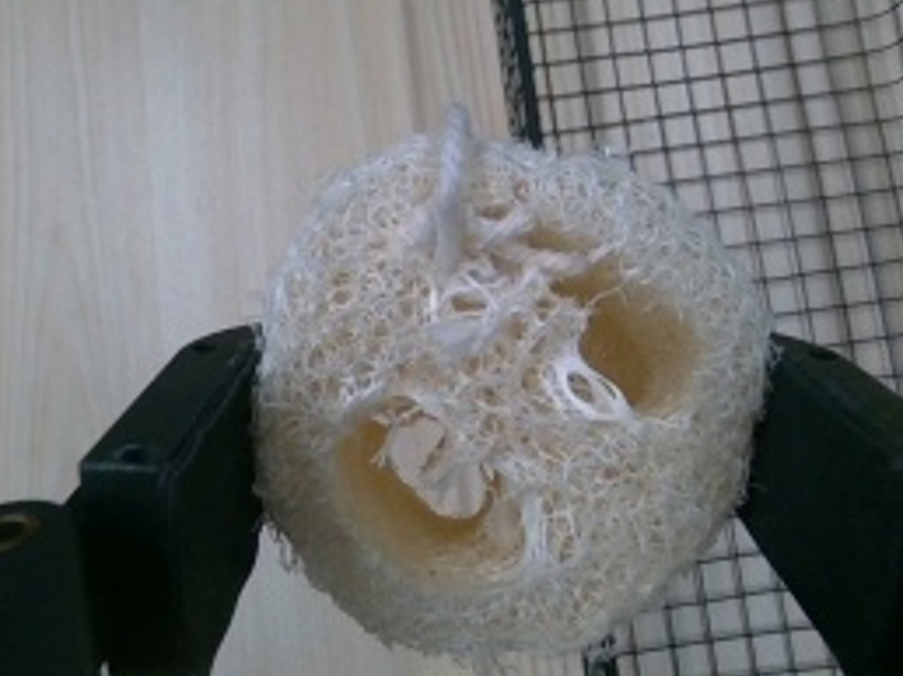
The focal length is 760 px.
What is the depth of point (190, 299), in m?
0.28
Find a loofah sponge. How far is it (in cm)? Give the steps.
Position in the image: (512, 373)
Endpoints: (420, 646), (583, 158)
Span in pixels = √((583 − 420)² + (646 − 158)²) = 515 px
True span ≈ 5.7 cm
Depth = focal length × true span ÷ span in pixels = 760 × 5.7 ÷ 515 = 8.4 cm
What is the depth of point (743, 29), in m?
0.28
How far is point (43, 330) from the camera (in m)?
0.28
